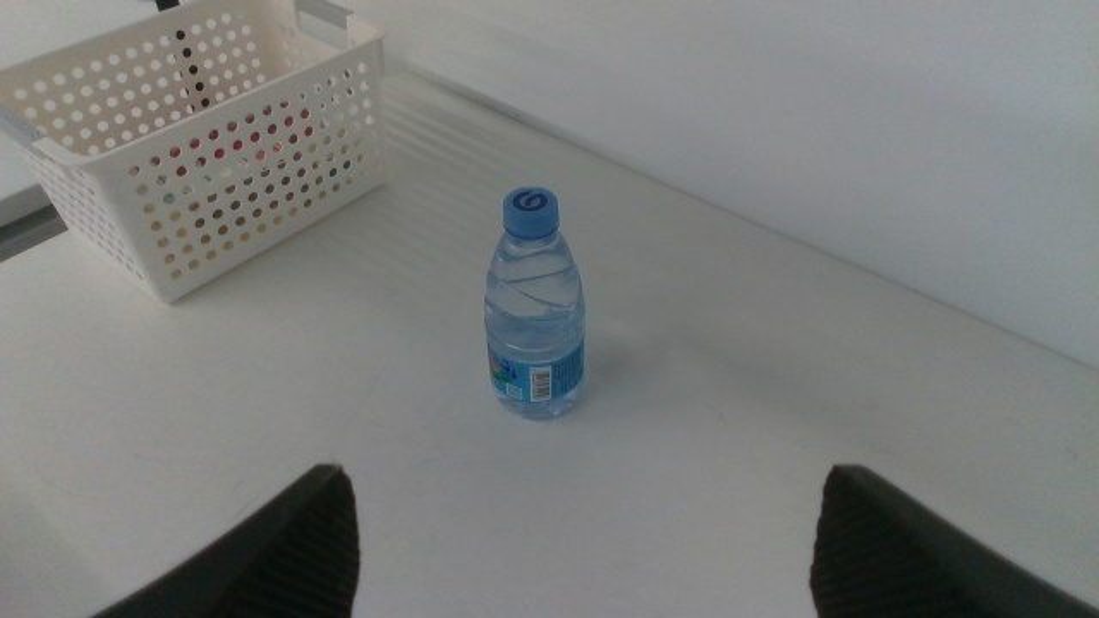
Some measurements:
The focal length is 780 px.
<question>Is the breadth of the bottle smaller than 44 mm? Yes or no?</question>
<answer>no</answer>
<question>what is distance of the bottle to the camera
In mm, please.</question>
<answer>approximately 440 mm</answer>
